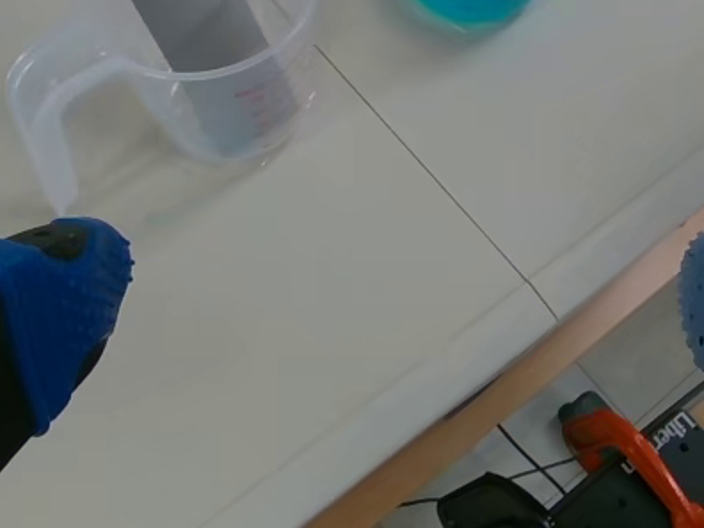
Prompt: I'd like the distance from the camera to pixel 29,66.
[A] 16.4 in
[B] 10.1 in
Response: [B] 10.1 in

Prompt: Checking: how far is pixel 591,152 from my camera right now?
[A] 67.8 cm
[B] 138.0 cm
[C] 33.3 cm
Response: [C] 33.3 cm

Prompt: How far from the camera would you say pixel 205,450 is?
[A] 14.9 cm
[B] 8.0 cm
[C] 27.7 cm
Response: [C] 27.7 cm

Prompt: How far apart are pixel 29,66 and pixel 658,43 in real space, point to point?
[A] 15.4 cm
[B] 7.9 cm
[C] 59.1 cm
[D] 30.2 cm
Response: [D] 30.2 cm

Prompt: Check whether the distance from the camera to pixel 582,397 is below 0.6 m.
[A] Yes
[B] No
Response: [B] No

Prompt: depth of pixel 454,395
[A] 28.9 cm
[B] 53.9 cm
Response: [A] 28.9 cm

